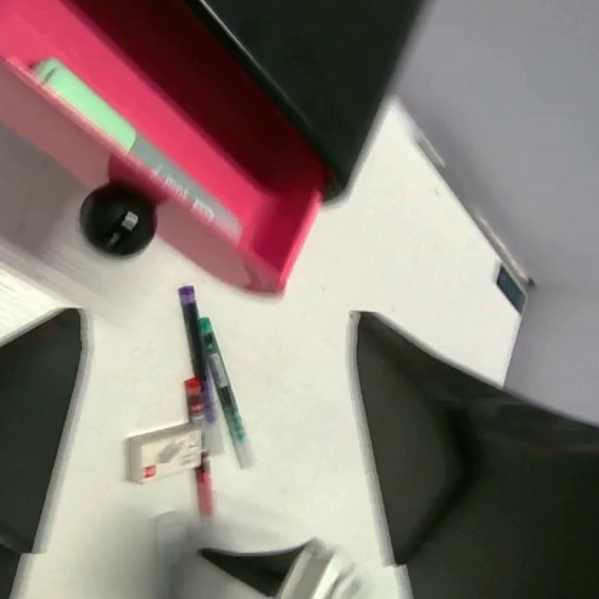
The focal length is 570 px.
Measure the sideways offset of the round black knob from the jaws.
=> 40mm left
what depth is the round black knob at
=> Around 215mm
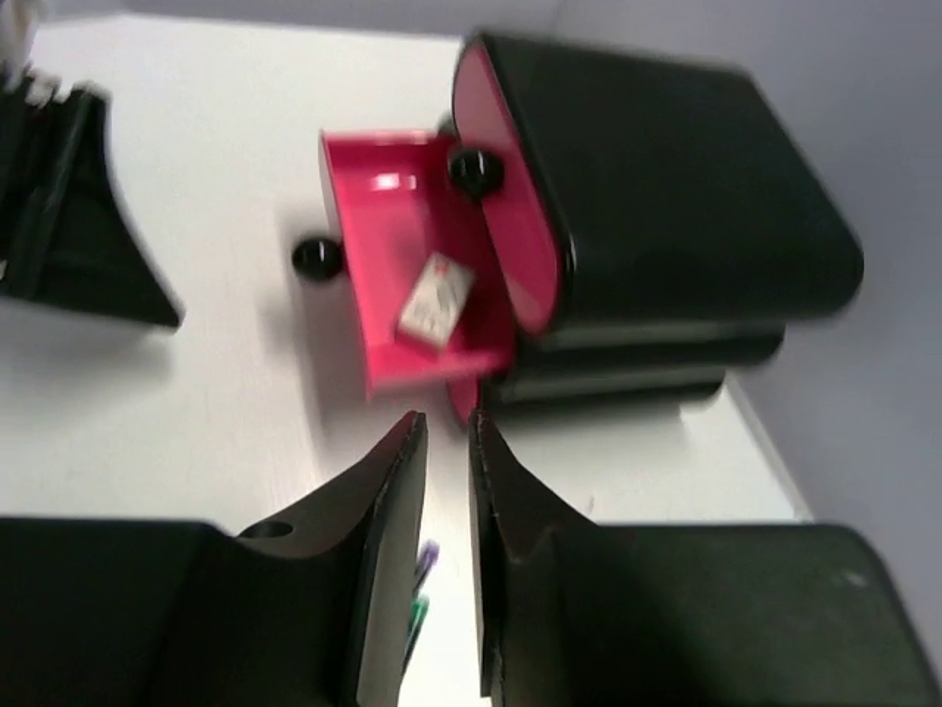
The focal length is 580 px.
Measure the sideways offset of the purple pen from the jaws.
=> 19mm left
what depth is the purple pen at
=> Around 349mm
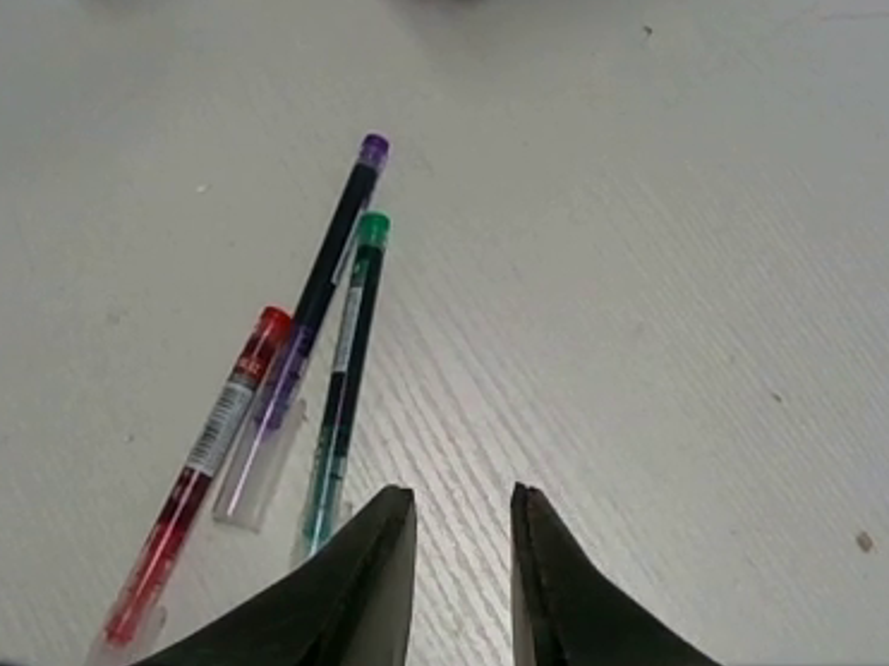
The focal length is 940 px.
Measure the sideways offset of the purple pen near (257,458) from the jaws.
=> 70mm left
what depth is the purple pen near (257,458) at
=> Around 291mm
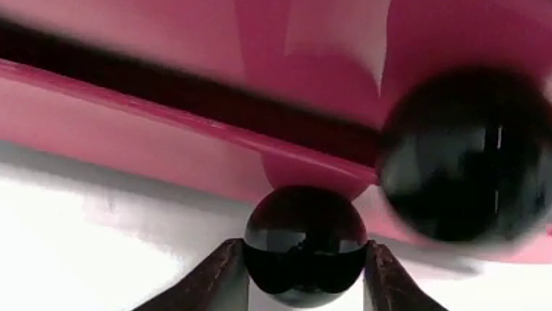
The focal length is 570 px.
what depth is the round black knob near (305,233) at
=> Around 131mm
